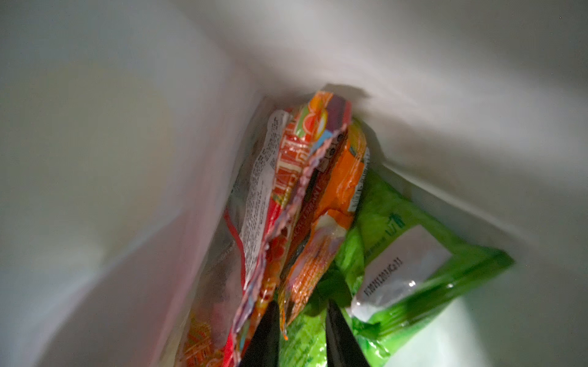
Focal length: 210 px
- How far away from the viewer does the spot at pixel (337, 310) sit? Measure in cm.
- Roughly 8.3 cm.
